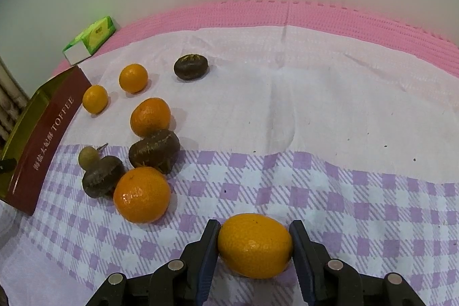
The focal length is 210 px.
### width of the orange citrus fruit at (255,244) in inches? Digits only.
1.5

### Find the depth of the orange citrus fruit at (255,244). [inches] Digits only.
3.7

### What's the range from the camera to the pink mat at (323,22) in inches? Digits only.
10.5

